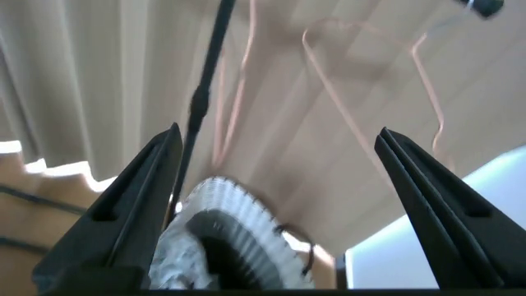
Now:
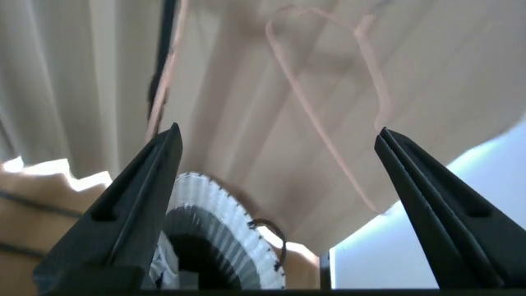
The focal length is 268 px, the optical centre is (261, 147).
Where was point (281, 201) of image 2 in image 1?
[299, 204]
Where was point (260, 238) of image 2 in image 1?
[286, 244]
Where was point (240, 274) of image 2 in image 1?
[261, 277]
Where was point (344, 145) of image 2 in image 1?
[368, 150]
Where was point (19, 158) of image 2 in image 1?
[42, 160]
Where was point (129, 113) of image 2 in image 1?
[153, 116]
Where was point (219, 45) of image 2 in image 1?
[251, 51]
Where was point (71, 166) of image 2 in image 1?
[92, 168]
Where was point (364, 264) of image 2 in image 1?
[384, 269]
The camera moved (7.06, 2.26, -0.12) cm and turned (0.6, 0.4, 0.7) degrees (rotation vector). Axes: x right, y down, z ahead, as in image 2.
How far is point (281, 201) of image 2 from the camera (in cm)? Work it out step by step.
Match in image 1: (299, 204)
Lens distortion: small
With the camera's turn undone = (299, 204) rotated by (-0.6, -0.4, -0.7) degrees = (298, 206)
Disparity in x = 298 − 281 = 17 px
Pixels from centre = 298 − 261 = 37 px
Depth = (focal length × move right − pixels from centre × move ahead) ÷ disparity = (268 × 7.06 − 37 × (-0.12)) ÷ 17 = (1892.08 − (-4.44)) ÷ 17 = 1896.52 ÷ 17 = 111.6 cm
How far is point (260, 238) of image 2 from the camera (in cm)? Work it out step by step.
Match in image 1: (286, 244)
Lens distortion: small
With the camera's turn undone = (286, 244) rotated by (-0.6, -0.4, -0.7) degrees = (285, 247)
Disparity in x = 285 − 260 = 25 px
Pixels from centre = 285 − 261 = 24 px
Depth = (focal length × move right − pixels from centre × move ahead) ÷ disparity = (268 × 7.06 − 24 × (-0.12)) ÷ 25 = (1892.08 − (-2.88)) ÷ 25 = 1894.96 ÷ 25 = 75.8 cm
